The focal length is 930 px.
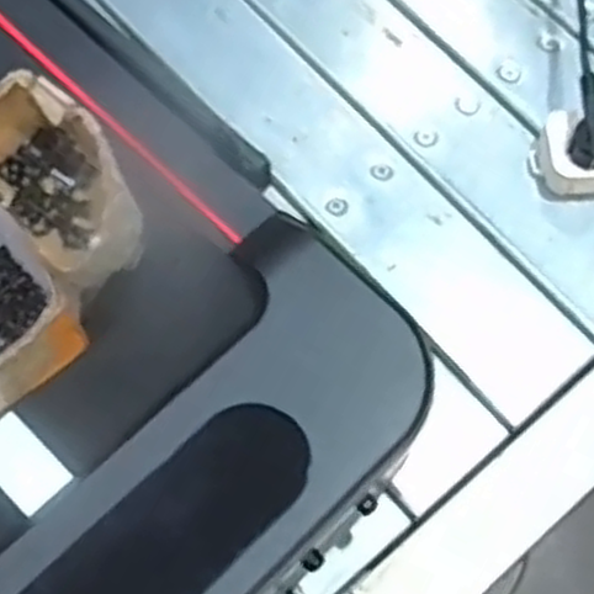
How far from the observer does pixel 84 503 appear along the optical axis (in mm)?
566

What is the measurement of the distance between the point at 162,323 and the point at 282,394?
11.2 centimetres

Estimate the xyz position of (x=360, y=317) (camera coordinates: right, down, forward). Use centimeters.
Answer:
(4.2, 1.3, 60.8)

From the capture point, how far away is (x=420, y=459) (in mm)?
685

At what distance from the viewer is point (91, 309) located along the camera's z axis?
2.147ft

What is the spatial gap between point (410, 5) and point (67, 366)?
1.519 ft

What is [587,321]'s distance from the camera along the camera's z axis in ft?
2.369

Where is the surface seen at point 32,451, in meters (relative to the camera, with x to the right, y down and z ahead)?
(-0.172, 0.101, 0.619)

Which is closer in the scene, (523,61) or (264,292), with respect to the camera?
(264,292)

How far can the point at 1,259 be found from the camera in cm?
66.0

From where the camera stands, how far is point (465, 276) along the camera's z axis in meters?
0.745

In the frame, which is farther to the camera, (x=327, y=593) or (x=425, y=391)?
(x=327, y=593)

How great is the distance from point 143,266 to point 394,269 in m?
0.205

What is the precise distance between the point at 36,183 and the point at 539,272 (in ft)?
1.282

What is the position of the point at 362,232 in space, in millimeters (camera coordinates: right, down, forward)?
(54, -53, 759)

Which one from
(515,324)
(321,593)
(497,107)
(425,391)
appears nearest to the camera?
(425,391)

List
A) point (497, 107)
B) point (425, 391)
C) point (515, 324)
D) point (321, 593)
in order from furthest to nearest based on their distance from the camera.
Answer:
point (497, 107) → point (515, 324) → point (321, 593) → point (425, 391)

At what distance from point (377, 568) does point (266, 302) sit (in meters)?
0.209

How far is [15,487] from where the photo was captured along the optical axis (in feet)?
1.960

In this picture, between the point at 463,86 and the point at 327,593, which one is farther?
the point at 463,86

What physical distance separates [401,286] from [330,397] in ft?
0.591

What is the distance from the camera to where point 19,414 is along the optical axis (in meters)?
0.630

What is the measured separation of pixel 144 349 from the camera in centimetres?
64.8
